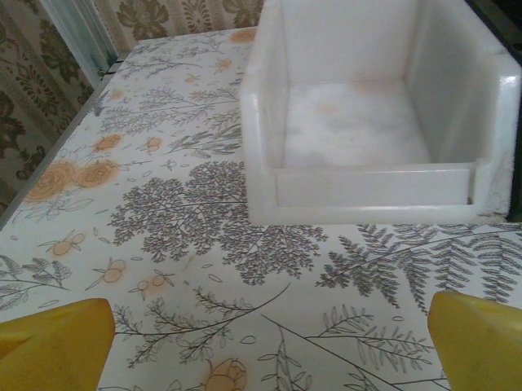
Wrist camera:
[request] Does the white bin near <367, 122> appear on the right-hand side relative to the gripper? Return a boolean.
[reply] true
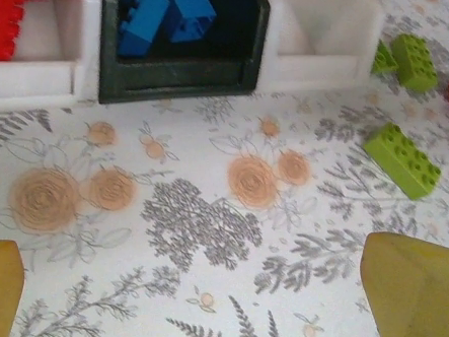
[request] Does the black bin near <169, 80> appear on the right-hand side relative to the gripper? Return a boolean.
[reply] false
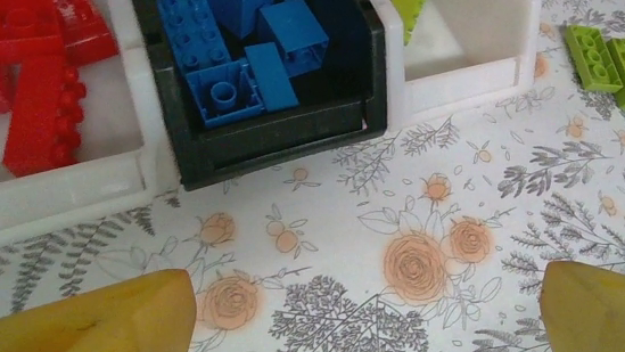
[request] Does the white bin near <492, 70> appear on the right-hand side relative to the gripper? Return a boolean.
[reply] true
